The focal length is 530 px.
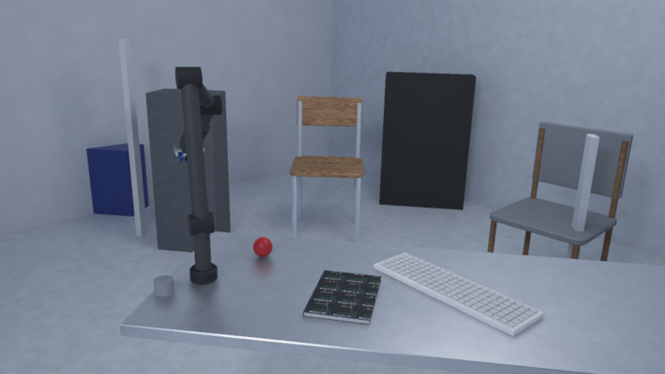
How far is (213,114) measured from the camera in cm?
141.8

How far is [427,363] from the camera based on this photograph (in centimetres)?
107.9

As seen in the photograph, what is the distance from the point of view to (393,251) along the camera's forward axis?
5.178 ft

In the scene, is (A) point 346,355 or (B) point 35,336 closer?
(A) point 346,355

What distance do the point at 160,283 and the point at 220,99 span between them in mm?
500

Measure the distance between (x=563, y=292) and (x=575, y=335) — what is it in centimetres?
21.0

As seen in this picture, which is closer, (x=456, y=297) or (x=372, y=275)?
(x=456, y=297)

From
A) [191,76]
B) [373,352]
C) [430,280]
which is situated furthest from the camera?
[430,280]

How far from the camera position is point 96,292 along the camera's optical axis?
259.0 cm

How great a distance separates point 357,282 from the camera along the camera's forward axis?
1358mm

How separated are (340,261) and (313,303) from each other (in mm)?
270

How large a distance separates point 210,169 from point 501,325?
2.06 m

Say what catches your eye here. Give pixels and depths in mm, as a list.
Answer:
- cylinder (163, 286): 1281 mm
- keyboard (461, 293): 1302 mm
- ball (263, 247): 1493 mm
- book (344, 297): 1278 mm

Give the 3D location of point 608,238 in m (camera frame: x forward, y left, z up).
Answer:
(2.446, -1.283, -0.240)

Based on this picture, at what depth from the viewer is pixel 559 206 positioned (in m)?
2.56

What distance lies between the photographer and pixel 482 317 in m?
1.21

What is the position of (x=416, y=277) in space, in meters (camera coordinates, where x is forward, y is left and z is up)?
(1.383, -0.222, -0.237)

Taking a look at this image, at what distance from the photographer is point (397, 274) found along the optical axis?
139.9cm
